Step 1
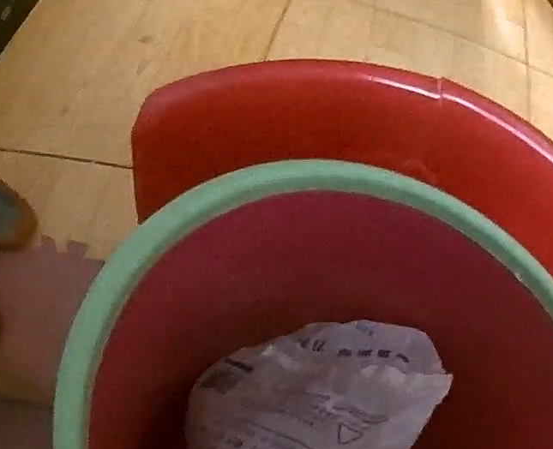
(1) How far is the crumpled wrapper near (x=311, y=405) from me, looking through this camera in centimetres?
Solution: about 27.6 cm
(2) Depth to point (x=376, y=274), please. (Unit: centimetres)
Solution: about 29.0 cm
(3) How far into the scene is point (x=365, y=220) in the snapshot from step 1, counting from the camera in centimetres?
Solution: about 25.5 cm
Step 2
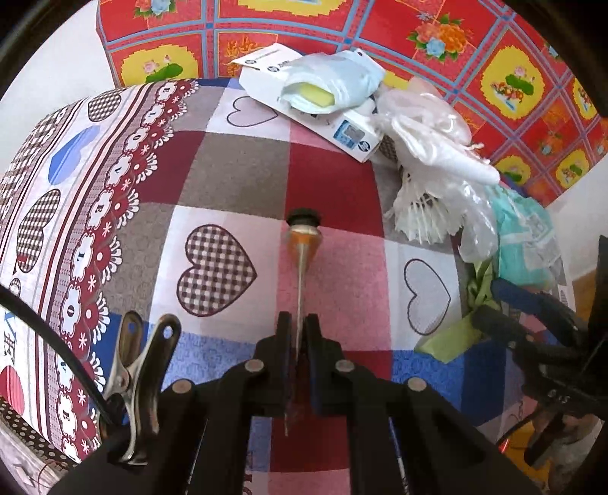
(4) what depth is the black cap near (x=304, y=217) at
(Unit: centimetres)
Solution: about 12.7 cm
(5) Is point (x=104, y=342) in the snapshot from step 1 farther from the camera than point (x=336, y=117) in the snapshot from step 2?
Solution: yes
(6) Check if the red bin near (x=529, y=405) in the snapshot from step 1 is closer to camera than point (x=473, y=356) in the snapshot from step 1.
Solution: yes
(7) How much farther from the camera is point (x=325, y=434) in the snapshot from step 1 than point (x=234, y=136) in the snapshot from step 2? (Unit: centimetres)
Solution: 8.3 cm
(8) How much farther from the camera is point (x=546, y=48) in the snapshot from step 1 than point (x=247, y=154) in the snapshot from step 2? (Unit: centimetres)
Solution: 87.7 cm
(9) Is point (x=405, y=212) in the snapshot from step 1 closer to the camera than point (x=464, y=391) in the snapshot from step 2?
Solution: no
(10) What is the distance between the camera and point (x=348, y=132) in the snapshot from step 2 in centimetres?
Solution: about 16.0 cm
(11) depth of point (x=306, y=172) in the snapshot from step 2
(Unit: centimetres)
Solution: about 16.9 cm
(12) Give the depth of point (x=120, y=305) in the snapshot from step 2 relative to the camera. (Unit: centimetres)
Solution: about 11.2 cm
